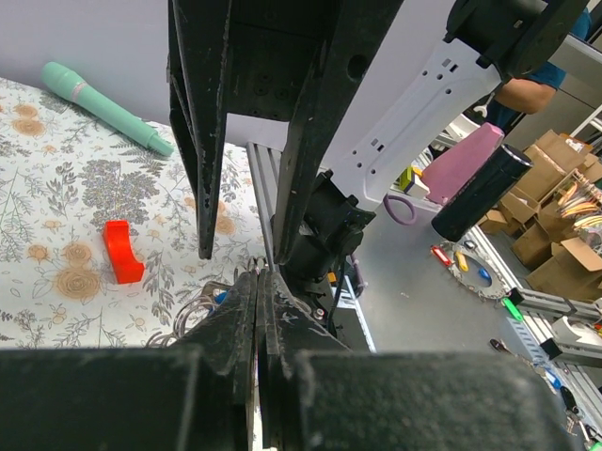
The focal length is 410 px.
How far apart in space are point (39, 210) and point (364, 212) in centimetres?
38.1

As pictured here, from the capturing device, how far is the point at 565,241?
2.701 metres

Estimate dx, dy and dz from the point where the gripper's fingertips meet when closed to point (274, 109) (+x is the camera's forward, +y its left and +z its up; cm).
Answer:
(4.0, -0.2, 7.4)

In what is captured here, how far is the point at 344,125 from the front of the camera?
2.668ft

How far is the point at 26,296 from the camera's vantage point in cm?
36.8

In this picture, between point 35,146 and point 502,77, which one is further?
point 35,146

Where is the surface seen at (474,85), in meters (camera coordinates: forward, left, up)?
(0.413, -0.170, 0.139)

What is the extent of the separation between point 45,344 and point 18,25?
1.649ft

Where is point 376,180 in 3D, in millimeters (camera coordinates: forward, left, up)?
(466, -84, 50)

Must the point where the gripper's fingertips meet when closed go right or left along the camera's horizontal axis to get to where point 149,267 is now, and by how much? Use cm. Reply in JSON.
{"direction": "left", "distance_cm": 16.5}

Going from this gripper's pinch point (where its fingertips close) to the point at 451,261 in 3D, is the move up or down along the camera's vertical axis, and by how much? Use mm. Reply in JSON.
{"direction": "down", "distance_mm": 49}

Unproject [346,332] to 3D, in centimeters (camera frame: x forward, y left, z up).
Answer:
(53.6, -5.9, -14.0)

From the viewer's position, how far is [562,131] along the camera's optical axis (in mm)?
4077

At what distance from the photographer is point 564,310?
0.842m

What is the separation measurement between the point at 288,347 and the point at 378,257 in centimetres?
64.1

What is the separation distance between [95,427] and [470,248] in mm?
938

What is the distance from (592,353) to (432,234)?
0.344 meters

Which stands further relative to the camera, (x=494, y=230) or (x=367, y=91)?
(x=494, y=230)

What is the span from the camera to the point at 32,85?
0.626 m

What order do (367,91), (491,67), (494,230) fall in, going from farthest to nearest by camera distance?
(494,230) → (367,91) → (491,67)

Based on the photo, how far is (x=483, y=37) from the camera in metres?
0.405

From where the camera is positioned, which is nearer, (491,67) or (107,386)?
(107,386)

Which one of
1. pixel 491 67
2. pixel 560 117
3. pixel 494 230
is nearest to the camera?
pixel 491 67

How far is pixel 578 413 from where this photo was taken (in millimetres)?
636

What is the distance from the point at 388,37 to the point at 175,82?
0.636 m

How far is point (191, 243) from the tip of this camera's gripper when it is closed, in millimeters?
397

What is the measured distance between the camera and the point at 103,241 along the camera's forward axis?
458 millimetres
